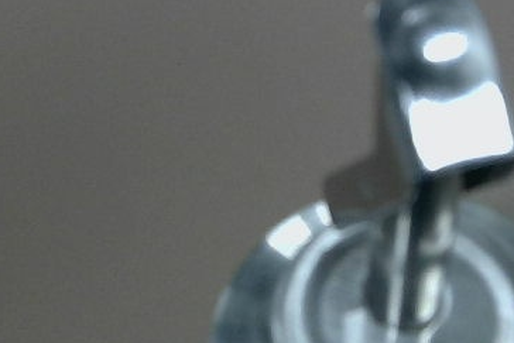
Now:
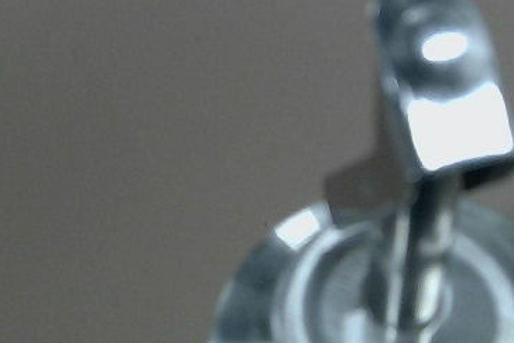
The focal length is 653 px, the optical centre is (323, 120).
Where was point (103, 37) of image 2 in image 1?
[83, 63]
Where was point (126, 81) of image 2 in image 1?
[107, 107]
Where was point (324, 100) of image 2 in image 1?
[306, 125]
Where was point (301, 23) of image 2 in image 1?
[282, 46]
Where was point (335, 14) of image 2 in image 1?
[316, 37]
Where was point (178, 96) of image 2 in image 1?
[160, 123]
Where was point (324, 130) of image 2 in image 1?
[306, 155]
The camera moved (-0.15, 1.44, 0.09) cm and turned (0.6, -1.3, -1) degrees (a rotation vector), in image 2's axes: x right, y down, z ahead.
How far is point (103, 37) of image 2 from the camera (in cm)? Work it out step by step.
Match in image 1: (83, 63)
Lens distortion: small
Without the rotation = (83, 63) rotated by (-0.6, 1.3, 1) degrees = (101, 66)
Disparity in y = 66 - 37 = 29 px
Pixels from centre = 66 - 120 = -54 px
Depth = (focal length · move down - pixels from centre · move ahead) / disparity = (653 · 1.44 - (-54) · 0.09) / 29 = (940.32 - (-4.86)) / 29 = 945.18 / 29 = 32.6 cm
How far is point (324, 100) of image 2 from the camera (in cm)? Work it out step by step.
Match in image 1: (306, 125)
Lens distortion: small
Without the rotation = (306, 125) rotated by (-0.6, 1.3, 1) degrees = (321, 132)
Disparity in y = 132 - 100 = 32 px
Pixels from centre = 132 - 120 = 12 px
Depth = (focal length · move down - pixels from centre · move ahead) / disparity = (653 · 1.44 - 12 · 0.09) / 32 = (940.32 - 1.08) / 32 = 939.24 / 32 = 29.4 cm
